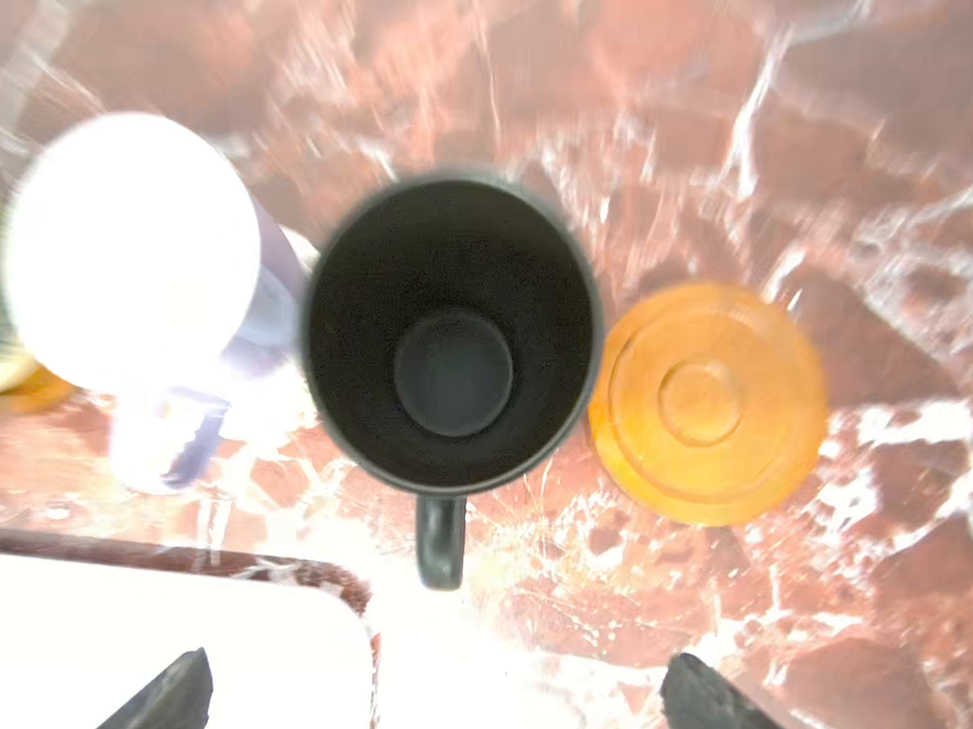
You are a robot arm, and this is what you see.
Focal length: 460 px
* **fingertips → the black mug near (453,339):** 165 mm
